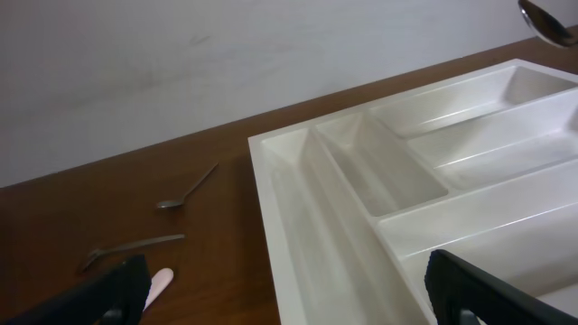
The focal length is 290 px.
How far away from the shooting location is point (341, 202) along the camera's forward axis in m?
0.315

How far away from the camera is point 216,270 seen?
0.310 metres

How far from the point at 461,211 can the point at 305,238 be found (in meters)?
0.155

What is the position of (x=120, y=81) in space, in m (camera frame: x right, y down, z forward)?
(-0.315, -0.152, 0.540)

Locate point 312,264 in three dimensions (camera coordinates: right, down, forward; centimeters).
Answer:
(2.2, 10.1, 29.1)

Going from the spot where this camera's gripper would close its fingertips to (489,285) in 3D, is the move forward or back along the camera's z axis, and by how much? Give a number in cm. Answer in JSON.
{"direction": "back", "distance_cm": 2.7}

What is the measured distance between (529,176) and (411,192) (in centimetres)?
10.5

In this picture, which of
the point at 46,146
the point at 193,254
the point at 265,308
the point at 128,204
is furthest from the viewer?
the point at 46,146

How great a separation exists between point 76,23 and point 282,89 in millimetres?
370

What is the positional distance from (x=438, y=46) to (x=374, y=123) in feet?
1.164

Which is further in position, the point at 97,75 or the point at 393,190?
the point at 97,75

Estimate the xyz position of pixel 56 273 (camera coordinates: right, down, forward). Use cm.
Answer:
(-28.9, 13.7, 35.8)

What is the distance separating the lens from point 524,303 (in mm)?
61

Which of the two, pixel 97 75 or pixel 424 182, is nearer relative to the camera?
pixel 424 182

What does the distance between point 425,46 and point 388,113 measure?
0.886 feet

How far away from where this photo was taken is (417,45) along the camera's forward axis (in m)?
0.608

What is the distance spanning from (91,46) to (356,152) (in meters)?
0.485

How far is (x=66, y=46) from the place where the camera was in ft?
1.629

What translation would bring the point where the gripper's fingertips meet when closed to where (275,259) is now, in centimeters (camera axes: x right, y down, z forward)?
(-1.1, 4.3, 13.8)

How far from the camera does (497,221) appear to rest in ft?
0.912

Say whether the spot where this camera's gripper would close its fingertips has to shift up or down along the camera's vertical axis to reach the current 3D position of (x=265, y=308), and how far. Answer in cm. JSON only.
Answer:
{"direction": "down", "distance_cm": 9.7}

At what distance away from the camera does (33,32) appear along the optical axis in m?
0.480

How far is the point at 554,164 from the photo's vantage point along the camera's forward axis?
0.265 metres

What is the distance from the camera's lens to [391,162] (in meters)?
0.360

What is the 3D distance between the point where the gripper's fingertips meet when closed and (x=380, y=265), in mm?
167

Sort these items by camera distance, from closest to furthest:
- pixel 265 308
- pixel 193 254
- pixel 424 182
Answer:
pixel 265 308 → pixel 424 182 → pixel 193 254

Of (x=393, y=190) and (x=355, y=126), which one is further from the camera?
(x=355, y=126)
